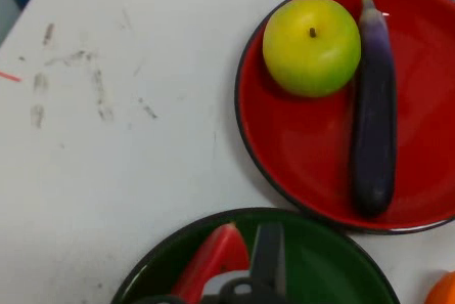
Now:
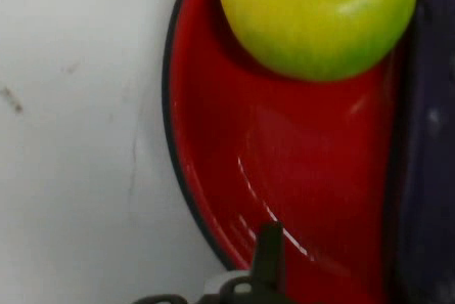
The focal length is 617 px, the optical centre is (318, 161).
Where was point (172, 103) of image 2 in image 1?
[239, 107]
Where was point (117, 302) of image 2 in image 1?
[209, 210]
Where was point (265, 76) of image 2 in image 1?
[284, 98]
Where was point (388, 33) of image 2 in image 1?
[347, 68]
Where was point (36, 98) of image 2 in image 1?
[163, 111]
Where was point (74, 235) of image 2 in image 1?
[186, 178]
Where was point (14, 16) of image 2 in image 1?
[151, 71]
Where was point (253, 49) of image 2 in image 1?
[280, 78]
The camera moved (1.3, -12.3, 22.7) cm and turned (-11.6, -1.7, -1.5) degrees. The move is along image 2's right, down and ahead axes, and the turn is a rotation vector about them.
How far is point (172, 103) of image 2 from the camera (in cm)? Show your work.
Match in image 1: (239, 107)
Lens distortion: small
With the camera's turn undone = (239, 107) rotated by (11.6, 1.7, 1.5) degrees = (258, -24)
Shift in y = -24 - 103 = -127 px
Pixels from centre = -24 - 161 = -185 px
Depth = (focal length * move down - pixels from centre * move ahead) / shift = (617 * (-12.3) - (-185) * 22.7) / (-127) = (-7589.1 - (-4199.5)) / (-127) = -3389.6 / (-127) = 26.7 cm
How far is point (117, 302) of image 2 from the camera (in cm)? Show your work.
Match in image 1: (209, 210)
Lens distortion: small
With the camera's turn undone = (209, 210) rotated by (11.6, 1.7, 1.5) degrees = (228, 82)
Shift in y = 82 - 302 = -220 px
Pixels from centre = 82 - 161 = -79 px
Depth = (focal length * move down - pixels from centre * move ahead) / shift = (617 * (-12.3) - (-79) * 22.7) / (-220) = (-7589.1 - (-1793.3)) / (-220) = -5795.8 / (-220) = 26.3 cm
